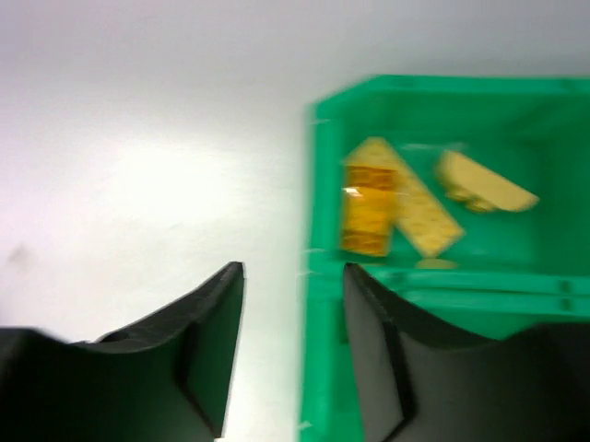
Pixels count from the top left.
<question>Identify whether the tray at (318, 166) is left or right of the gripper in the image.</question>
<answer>Easy: right.</answer>
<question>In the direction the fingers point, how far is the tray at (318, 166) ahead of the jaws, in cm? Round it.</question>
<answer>10 centimeters or so.</answer>
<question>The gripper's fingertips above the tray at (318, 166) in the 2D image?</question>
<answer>No.</answer>
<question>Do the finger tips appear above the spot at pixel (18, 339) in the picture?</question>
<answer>Yes.</answer>
